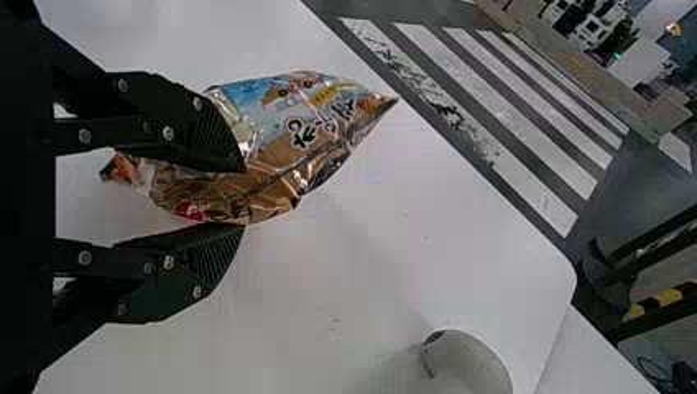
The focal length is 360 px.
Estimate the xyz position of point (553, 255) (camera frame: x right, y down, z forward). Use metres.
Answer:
(0.291, 0.088, 0.519)

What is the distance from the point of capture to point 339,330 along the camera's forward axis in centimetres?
29.8

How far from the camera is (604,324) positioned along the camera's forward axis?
179.0 centimetres

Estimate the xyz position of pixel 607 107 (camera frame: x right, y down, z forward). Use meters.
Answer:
(3.796, -1.322, 5.305)

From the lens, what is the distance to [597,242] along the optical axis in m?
2.286

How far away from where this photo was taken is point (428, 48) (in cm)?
327.3

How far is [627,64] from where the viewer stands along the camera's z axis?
22.199 ft

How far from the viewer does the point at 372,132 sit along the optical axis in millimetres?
515

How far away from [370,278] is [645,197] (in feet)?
13.468

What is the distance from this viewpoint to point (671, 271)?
1933 millimetres

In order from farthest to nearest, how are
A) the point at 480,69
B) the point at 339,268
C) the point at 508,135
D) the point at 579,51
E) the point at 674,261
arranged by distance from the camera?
the point at 579,51, the point at 480,69, the point at 508,135, the point at 674,261, the point at 339,268

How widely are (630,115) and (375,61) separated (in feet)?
15.565

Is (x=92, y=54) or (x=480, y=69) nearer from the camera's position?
(x=92, y=54)

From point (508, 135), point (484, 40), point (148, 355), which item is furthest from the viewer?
point (484, 40)

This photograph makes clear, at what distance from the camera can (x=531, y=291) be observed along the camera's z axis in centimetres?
44.4

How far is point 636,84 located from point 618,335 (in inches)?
300.30

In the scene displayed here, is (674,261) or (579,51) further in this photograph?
(579,51)

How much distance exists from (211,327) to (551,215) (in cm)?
243.5

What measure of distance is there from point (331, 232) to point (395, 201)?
0.110 meters

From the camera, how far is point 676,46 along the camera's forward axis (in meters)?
9.960

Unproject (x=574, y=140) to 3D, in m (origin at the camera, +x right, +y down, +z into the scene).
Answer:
(2.172, -0.545, 3.495)

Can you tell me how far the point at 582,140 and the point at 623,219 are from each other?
114.0 cm
